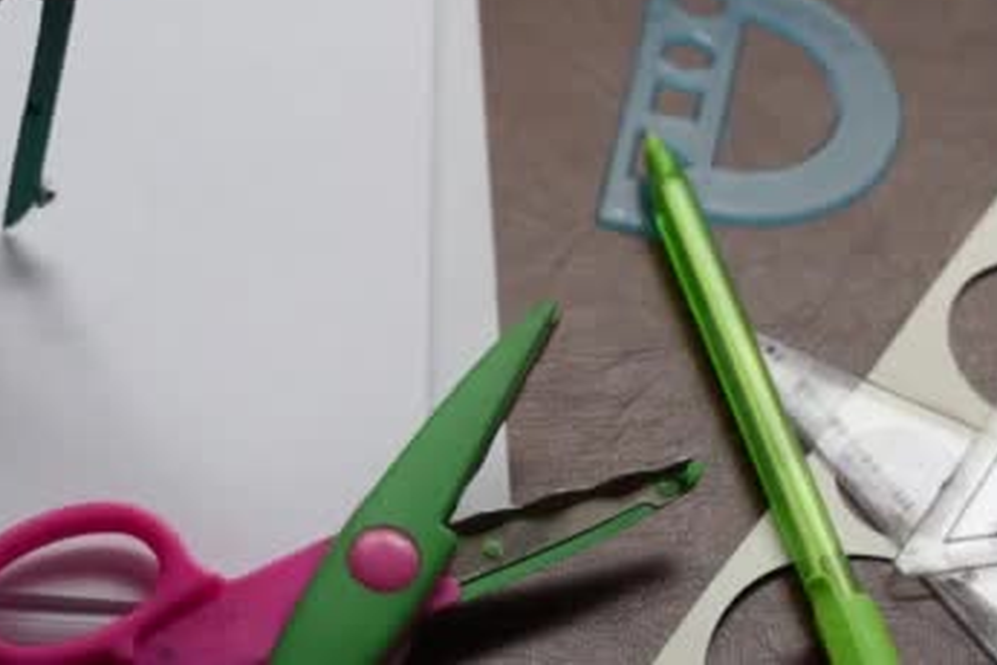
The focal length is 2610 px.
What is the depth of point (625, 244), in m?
0.666
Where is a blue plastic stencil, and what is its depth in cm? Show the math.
Position in the image: (718, 85)
Edge pixels: (648, 15), (868, 189)
Size in the image = sqrt((868 - 648)^2 + (189 - 15)^2) = 280 px
Physical size ≈ 7.5 cm
Depth = focal length * physical size / size in the image = 2610 * 7.5 / 280 = 69.9 cm
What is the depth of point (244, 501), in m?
0.606
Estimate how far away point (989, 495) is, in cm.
62.5
